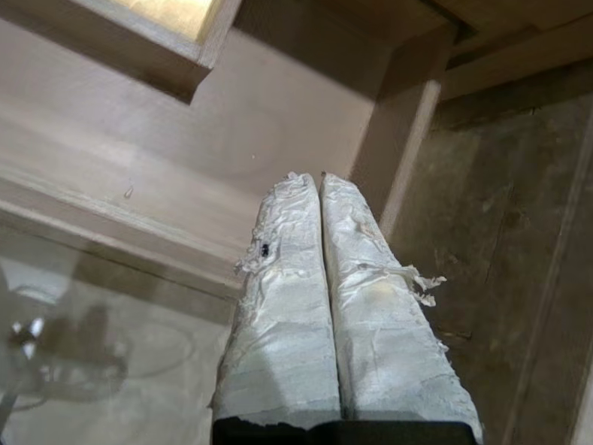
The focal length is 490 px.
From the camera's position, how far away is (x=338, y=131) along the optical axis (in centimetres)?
67.9

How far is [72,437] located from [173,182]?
49.6 cm

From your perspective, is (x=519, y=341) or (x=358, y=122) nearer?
(x=519, y=341)

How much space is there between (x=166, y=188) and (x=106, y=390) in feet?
1.375

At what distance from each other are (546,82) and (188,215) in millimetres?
461

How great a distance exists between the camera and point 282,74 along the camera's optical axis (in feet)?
2.121

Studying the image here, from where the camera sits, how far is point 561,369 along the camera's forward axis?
0.465 metres

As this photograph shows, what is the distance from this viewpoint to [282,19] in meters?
0.645

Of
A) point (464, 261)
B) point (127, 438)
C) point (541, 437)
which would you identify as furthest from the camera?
point (127, 438)

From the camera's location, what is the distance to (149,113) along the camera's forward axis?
1.904 ft

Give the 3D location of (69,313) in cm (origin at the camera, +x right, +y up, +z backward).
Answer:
(-37.0, -14.8, -77.6)

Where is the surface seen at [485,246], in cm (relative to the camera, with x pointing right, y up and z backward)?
(22.7, -2.9, -59.5)

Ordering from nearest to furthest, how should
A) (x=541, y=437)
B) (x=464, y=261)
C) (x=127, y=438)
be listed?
(x=541, y=437), (x=464, y=261), (x=127, y=438)

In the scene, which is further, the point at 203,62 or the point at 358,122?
the point at 358,122

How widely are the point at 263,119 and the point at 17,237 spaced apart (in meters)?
0.439

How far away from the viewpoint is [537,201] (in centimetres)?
55.0

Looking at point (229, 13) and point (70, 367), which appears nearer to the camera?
point (229, 13)

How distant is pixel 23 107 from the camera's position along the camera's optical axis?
524 millimetres

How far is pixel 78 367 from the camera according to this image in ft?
2.571

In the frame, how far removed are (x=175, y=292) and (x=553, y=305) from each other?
587 millimetres

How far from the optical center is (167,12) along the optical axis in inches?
24.13

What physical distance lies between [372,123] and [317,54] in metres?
0.121

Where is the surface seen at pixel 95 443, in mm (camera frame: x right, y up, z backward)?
(-336, -371, -798)
